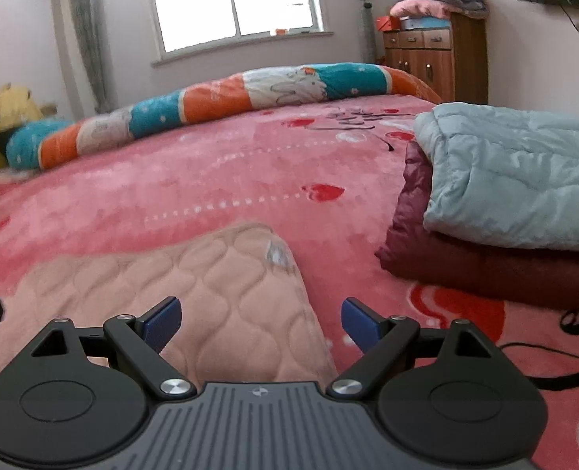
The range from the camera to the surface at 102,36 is 5 feet.
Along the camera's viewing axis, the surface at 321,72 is 3 feet out.
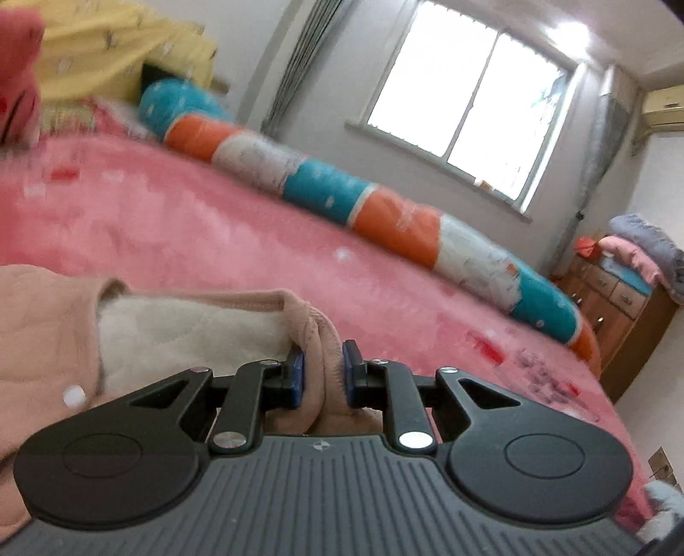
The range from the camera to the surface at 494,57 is 6 feet.
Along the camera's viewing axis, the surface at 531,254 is 7 feet out.
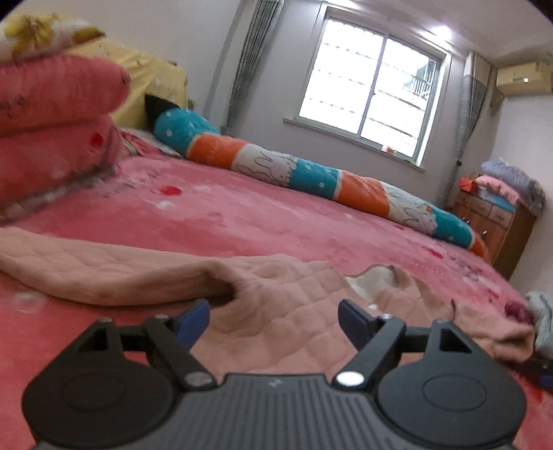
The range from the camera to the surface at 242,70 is 7 feet.
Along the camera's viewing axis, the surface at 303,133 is 7 feet out.
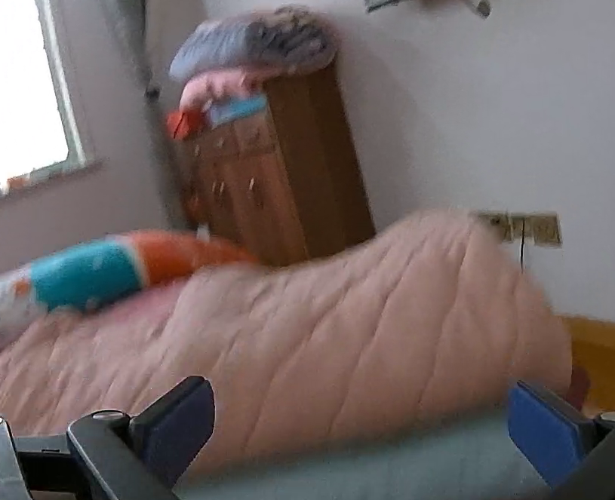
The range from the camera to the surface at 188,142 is 8 feet.
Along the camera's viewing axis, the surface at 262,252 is 7 feet out.
